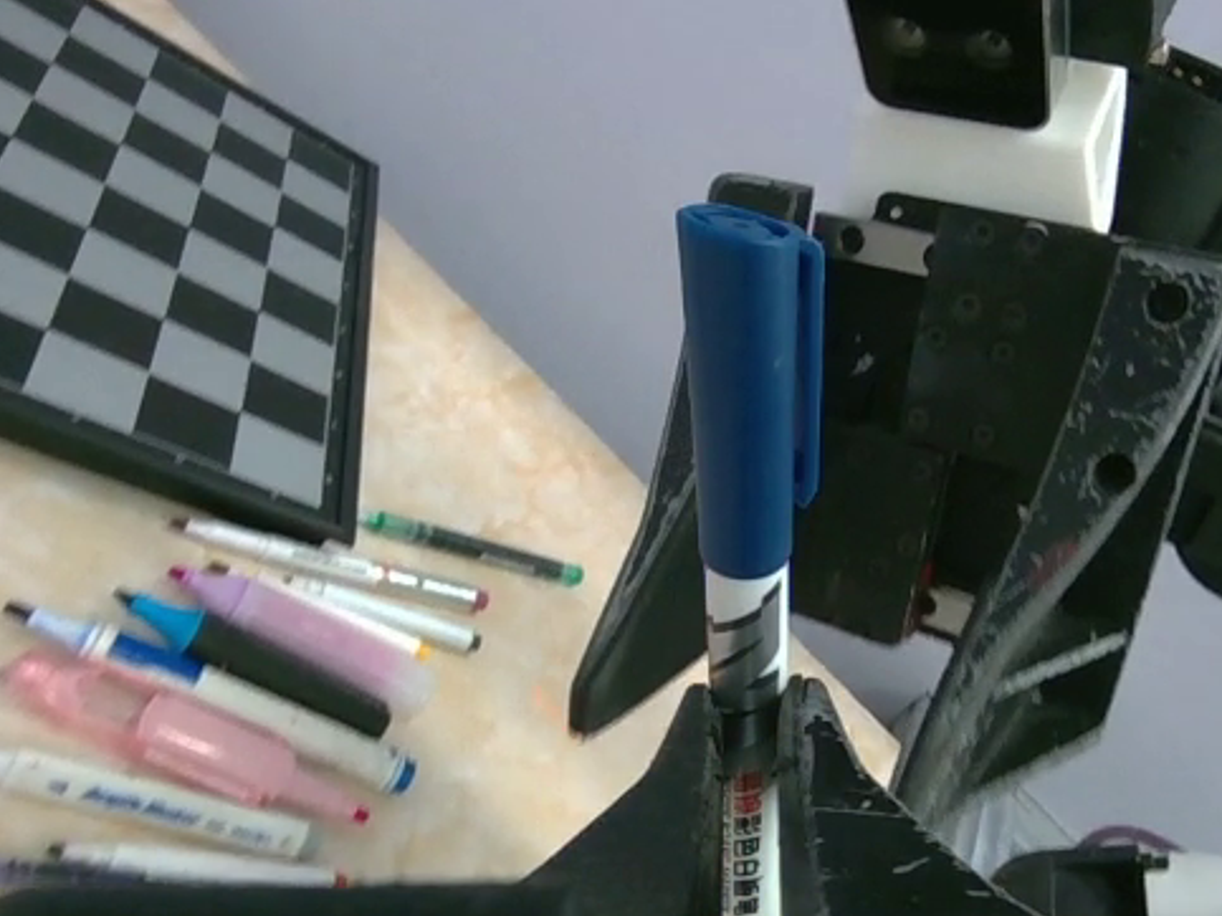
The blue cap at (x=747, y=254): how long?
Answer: 38 mm
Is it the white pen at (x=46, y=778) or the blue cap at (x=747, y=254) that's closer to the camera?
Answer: the blue cap
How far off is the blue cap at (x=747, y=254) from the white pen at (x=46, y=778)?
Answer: 305 mm
